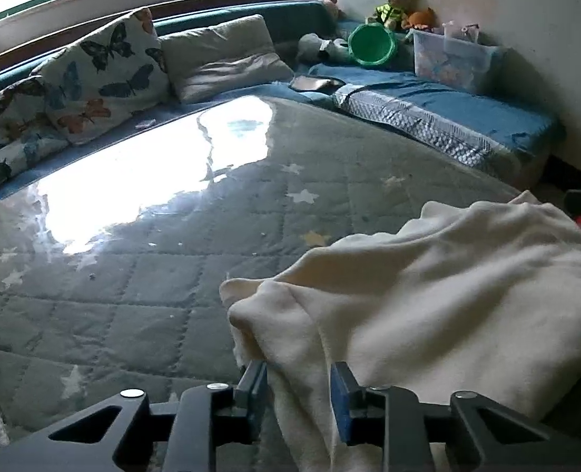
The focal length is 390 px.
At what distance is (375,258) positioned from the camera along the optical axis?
0.235 metres

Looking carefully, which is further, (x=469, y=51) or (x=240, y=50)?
(x=240, y=50)

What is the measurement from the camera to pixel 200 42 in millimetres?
1682

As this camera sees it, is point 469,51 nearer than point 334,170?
No

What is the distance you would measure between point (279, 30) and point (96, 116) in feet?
3.695

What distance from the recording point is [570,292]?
0.657 feet

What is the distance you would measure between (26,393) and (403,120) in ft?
4.744

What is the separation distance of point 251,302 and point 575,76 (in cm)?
192.9

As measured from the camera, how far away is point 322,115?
0.507 meters

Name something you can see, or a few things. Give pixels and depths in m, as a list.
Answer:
- cream garment (444, 289): 0.218 m
- green quilted table (112, 284): 0.268 m

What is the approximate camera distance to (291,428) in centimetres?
16.4

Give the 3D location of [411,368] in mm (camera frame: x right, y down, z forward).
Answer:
(55, 59, 166)

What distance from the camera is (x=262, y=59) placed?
179.2 centimetres

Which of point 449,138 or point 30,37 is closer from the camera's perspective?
point 449,138

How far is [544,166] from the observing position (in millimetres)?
1515

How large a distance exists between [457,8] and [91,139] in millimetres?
1849

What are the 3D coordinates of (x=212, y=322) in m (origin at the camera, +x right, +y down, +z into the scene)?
(-0.049, 0.053, 0.238)

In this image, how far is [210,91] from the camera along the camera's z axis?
5.314ft
